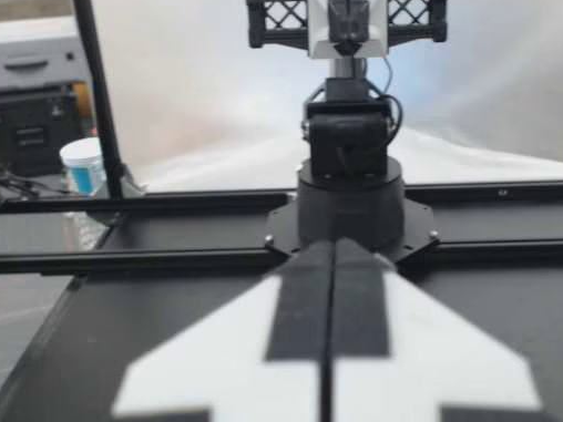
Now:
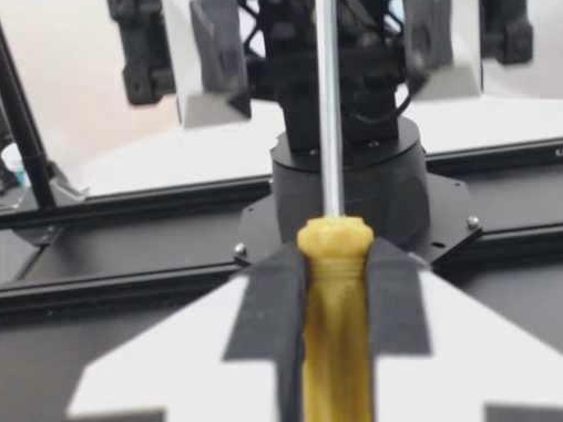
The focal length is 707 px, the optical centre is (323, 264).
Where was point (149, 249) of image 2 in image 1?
[196, 235]
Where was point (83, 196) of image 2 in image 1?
[144, 192]
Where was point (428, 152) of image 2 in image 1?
[407, 183]
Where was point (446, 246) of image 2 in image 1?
[413, 249]
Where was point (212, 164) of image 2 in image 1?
[241, 177]
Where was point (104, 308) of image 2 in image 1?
[168, 272]
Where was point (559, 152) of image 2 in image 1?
[501, 192]
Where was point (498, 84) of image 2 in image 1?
[463, 137]
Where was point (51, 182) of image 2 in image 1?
[122, 179]
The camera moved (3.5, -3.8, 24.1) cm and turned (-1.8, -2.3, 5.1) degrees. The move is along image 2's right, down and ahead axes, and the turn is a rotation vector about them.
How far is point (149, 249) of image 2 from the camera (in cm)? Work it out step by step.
In image 1: (196, 235)
Lens distortion: small
With the camera's turn undone = (196, 235) rotated by (1.8, 2.3, -5.1) degrees = (222, 223)
Disparity in x = 222 − 149 = 73 px
Pixels from centre = 222 − 323 = -101 px
Depth = (focal length × move right − pixels from centre × move ahead) ÷ disparity = (707 × 3.5 − (-101) × 24.1) ÷ 73 = (2474.5 − (-2434.1)) ÷ 73 = 4908.6 ÷ 73 = 67.2 cm
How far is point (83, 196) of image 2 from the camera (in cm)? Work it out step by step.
In image 1: (144, 192)
Lens distortion: small
With the camera's turn undone = (144, 192) rotated by (1.8, 2.3, -5.1) degrees = (167, 185)
Disparity in x = 167 − 83 = 84 px
Pixels from centre = 167 − 323 = -156 px
Depth = (focal length × move right − pixels from centre × move ahead) ÷ disparity = (707 × 3.5 − (-156) × 24.1) ÷ 84 = (2474.5 − (-3759.6)) ÷ 84 = 6234.1 ÷ 84 = 74.2 cm
